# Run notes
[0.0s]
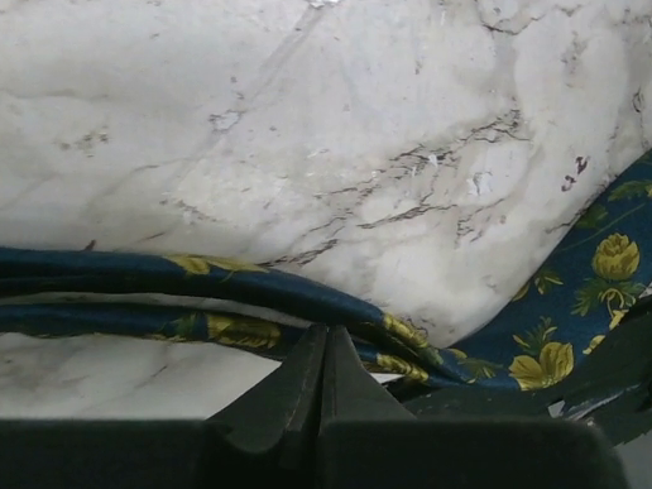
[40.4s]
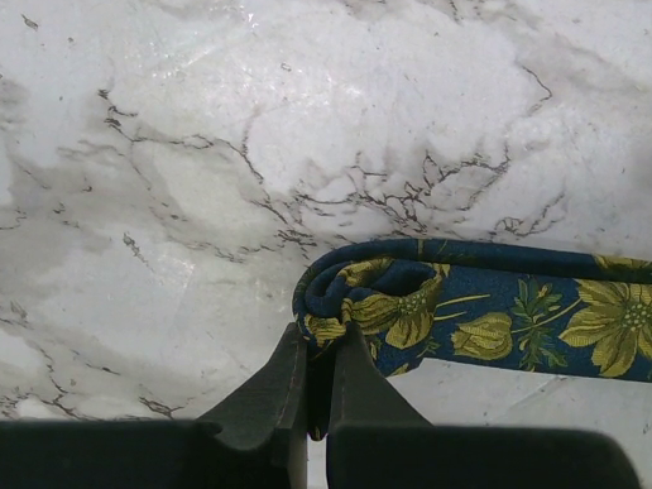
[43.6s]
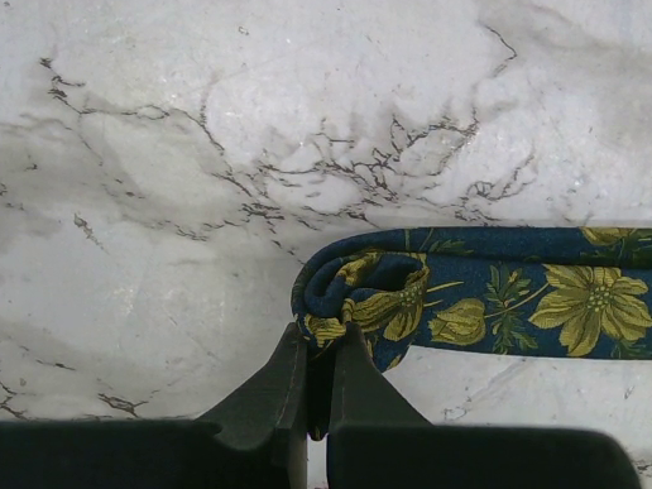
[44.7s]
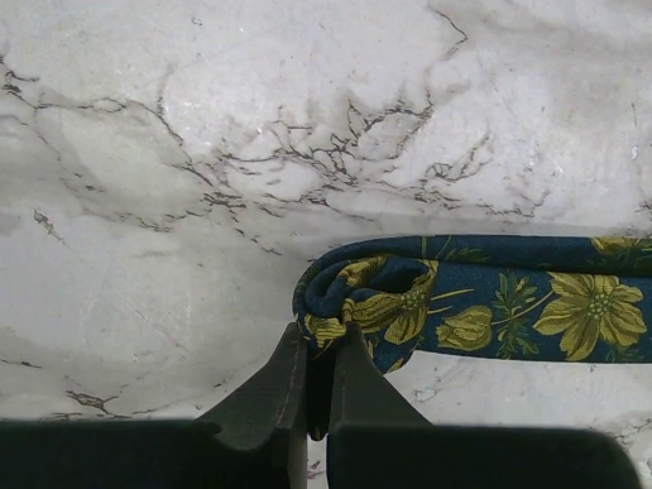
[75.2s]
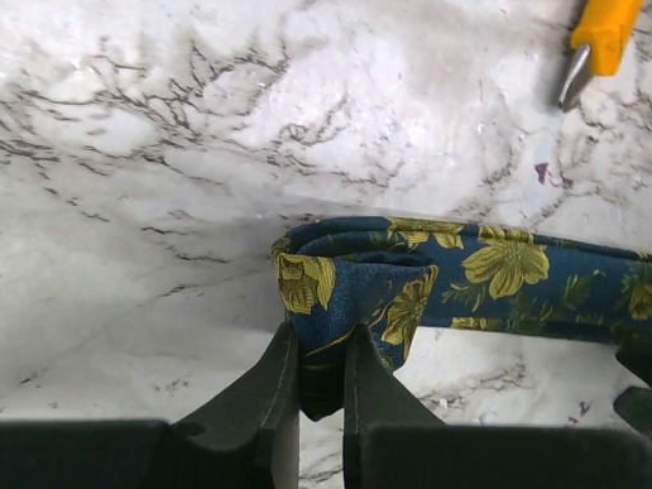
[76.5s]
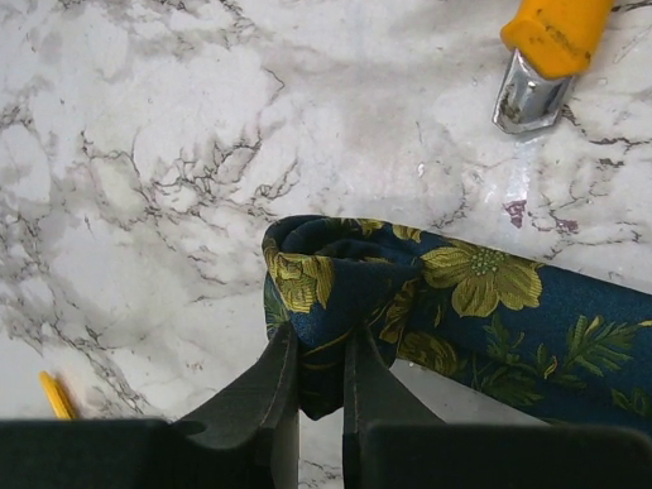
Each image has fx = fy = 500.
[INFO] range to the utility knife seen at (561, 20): 14.1 centimeters
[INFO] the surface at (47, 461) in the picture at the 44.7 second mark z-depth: 3.3 centimeters
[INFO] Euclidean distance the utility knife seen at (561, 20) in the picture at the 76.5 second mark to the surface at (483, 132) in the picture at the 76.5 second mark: 4.2 centimeters
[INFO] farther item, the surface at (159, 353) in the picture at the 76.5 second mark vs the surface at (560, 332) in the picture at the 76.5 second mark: the surface at (159, 353) in the picture at the 76.5 second mark
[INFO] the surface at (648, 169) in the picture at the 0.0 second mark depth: 25.2 centimeters
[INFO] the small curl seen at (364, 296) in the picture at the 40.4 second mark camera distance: 14.5 centimeters
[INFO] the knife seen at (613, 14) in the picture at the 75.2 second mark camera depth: 18.5 centimeters
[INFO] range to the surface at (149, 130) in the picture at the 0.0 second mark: 13.9 centimeters
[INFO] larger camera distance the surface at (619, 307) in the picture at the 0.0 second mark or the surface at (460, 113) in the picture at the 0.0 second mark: the surface at (619, 307) in the picture at the 0.0 second mark
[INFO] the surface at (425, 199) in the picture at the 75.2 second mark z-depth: 19.5 centimeters
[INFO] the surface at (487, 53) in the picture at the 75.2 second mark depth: 19.2 centimeters
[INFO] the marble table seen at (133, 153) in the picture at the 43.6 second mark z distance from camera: 17.5 centimeters
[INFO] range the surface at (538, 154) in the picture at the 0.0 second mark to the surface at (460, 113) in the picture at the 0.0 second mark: 5.4 centimeters
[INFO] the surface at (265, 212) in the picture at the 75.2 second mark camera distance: 17.3 centimeters
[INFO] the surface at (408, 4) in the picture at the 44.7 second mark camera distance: 17.5 centimeters
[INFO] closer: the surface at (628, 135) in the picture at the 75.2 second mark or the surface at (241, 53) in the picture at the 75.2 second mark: the surface at (241, 53) in the picture at the 75.2 second mark
